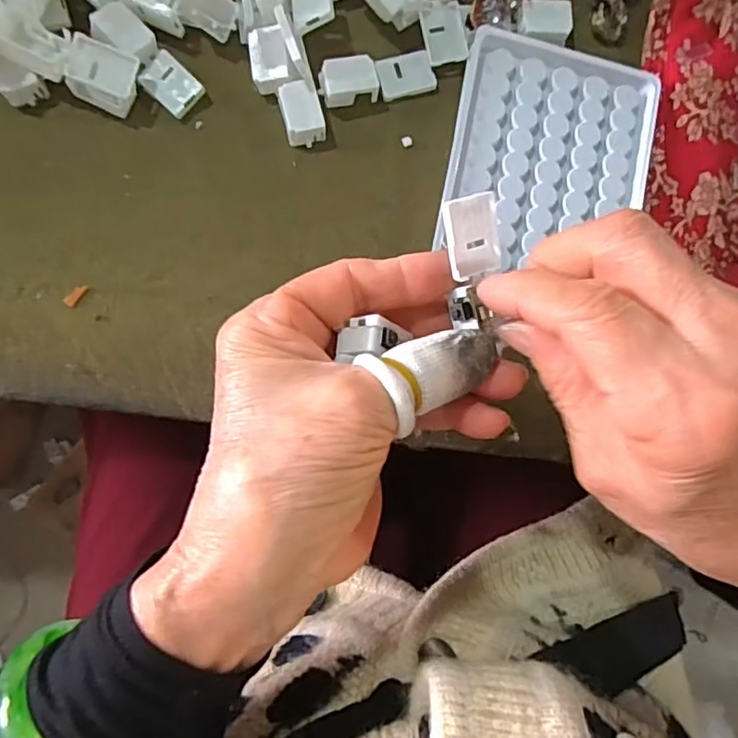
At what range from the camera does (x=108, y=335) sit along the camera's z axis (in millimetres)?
268

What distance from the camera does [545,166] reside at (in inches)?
11.06

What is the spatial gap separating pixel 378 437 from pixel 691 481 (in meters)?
0.084

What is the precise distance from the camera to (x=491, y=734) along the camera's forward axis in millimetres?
192

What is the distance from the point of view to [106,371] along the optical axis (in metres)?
0.267

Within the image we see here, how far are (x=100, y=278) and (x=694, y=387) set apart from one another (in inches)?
9.50

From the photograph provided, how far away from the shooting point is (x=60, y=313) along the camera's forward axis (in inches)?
10.46

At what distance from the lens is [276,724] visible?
0.268 metres

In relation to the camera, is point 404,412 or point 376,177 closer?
point 404,412

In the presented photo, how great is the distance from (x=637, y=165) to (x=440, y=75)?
0.105 meters

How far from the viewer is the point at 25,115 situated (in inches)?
10.77

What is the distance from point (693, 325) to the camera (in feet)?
0.514

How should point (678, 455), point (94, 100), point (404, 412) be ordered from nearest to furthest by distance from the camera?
point (678, 455), point (404, 412), point (94, 100)

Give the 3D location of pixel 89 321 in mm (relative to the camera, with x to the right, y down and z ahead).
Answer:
(-126, -21, 267)

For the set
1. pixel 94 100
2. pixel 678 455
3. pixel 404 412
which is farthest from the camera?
pixel 94 100

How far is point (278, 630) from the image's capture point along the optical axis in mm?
192

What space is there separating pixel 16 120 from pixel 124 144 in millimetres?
49

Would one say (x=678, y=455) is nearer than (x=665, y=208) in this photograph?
Yes

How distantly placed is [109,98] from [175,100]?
0.028 meters

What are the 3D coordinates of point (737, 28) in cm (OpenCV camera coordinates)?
(18.5, -17.1, 29.9)

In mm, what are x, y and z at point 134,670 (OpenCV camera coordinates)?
(-72, 93, 182)

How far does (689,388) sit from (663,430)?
0.012 m
